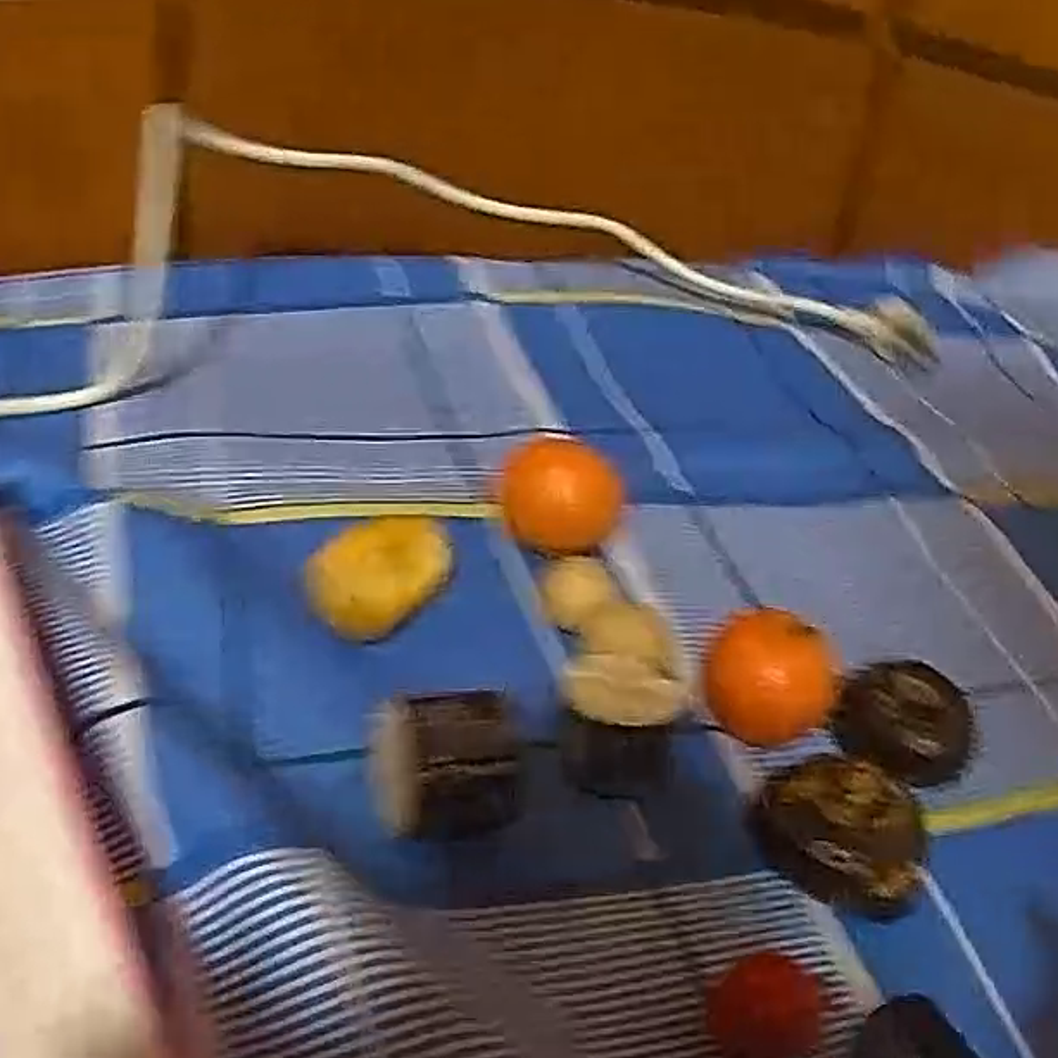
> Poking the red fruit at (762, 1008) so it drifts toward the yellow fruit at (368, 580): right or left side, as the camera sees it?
right
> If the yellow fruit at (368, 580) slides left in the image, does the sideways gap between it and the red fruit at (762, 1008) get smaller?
no
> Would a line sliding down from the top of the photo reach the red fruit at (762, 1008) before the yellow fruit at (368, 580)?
no
